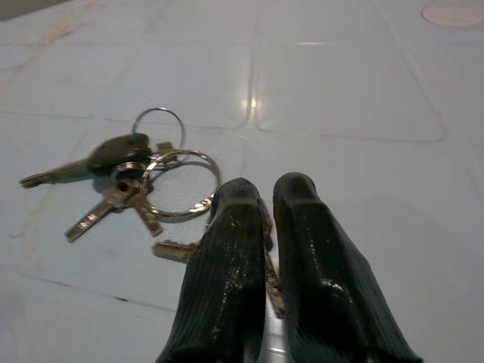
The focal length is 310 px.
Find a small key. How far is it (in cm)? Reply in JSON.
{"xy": [122, 149], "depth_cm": 15.5}
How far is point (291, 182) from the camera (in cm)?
9.9
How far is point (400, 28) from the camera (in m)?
0.24
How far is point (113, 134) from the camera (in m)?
0.18
